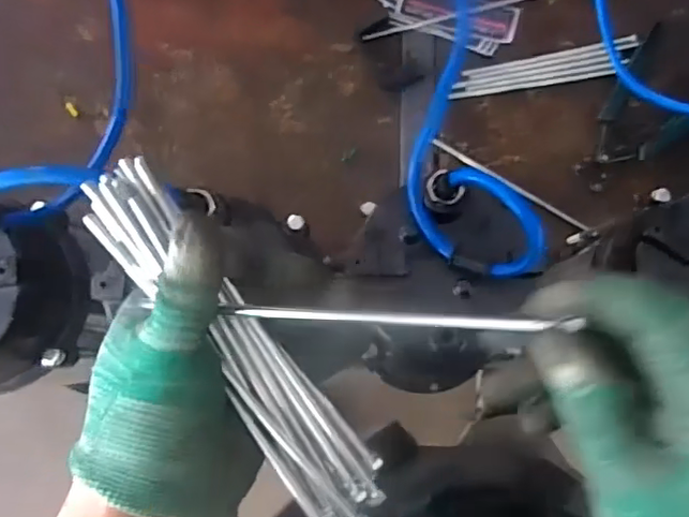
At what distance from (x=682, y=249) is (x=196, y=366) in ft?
0.943

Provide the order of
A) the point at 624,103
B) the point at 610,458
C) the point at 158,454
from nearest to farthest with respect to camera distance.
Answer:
1. the point at 610,458
2. the point at 158,454
3. the point at 624,103

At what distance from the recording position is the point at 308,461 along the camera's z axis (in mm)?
297

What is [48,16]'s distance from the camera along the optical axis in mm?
670

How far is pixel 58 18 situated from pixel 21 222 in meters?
0.378

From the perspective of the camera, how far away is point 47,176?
1.058 feet

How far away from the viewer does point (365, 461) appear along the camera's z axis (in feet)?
0.973

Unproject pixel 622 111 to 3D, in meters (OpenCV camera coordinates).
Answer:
(0.284, -0.150, 0.613)

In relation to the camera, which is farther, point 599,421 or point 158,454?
point 158,454

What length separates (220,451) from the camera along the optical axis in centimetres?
28.7

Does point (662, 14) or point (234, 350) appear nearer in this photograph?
point (234, 350)

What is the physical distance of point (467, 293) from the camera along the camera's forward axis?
14.33 inches

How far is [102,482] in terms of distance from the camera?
26.4cm

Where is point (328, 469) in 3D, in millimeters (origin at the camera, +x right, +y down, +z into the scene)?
(-6, 99, 296)

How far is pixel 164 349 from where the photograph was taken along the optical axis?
0.267m

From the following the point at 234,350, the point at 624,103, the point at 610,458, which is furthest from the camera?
the point at 624,103

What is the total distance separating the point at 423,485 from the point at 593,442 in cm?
22.7

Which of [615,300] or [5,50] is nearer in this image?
[615,300]

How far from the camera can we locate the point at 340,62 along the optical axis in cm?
64.4

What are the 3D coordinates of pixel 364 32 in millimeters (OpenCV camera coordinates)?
(24, -228, 641)

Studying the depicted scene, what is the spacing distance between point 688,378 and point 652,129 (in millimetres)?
489

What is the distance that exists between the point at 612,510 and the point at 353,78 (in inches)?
20.25
